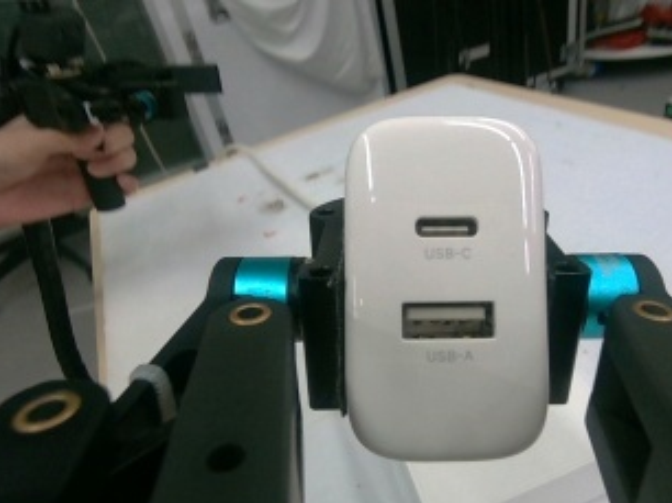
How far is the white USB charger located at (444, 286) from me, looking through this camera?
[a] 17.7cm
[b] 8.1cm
[b]
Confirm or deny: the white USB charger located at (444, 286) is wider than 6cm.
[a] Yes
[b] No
[b]
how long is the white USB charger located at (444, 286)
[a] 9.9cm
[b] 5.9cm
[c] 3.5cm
[b]
